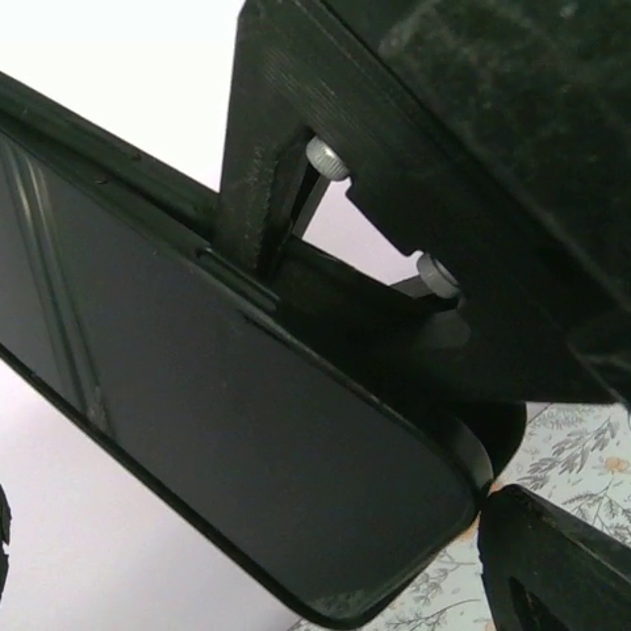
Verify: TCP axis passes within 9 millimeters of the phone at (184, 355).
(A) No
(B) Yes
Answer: (A) No
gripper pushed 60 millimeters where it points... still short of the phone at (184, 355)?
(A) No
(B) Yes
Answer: (A) No
